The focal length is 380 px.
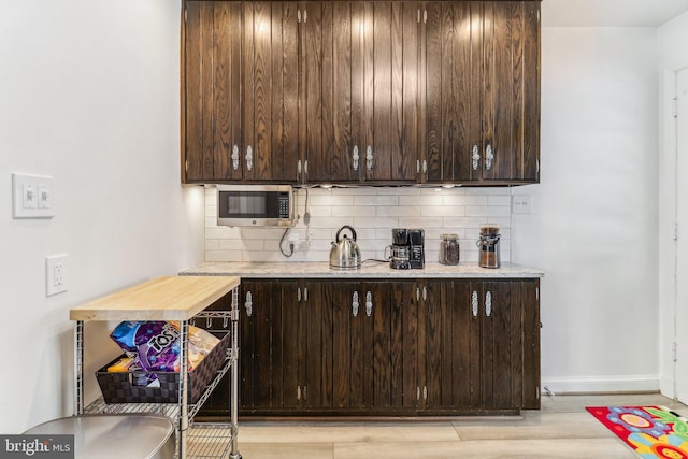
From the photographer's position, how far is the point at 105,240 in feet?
5.19

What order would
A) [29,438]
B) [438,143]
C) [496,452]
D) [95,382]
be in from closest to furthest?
[29,438] → [95,382] → [496,452] → [438,143]

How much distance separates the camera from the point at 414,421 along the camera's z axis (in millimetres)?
2354

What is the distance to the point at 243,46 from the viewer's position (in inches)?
94.3

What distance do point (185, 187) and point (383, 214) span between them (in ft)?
4.49

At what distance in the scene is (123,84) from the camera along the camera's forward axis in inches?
67.5

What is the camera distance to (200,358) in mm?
1460

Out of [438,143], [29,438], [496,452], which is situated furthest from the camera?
[438,143]

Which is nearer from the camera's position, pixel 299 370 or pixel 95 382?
pixel 95 382

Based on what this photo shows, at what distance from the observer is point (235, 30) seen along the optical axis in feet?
7.86

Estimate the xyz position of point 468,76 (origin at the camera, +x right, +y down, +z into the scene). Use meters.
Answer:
(0.78, -0.96, 2.40)

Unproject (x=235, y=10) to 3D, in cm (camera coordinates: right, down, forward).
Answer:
(-68, -138, 239)

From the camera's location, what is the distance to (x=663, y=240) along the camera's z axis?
2764 millimetres

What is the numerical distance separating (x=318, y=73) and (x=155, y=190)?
1210mm

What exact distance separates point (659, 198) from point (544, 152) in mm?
916

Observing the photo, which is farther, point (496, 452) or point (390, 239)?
point (390, 239)

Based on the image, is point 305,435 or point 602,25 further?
point 602,25

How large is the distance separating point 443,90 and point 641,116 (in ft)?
5.21

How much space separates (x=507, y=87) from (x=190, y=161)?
2065mm

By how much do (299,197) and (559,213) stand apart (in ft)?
6.29

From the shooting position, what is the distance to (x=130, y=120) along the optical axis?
5.86 feet

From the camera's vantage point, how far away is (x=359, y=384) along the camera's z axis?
2.31 m

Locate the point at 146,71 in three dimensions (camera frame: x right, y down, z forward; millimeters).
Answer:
(-1010, -809, 1945)
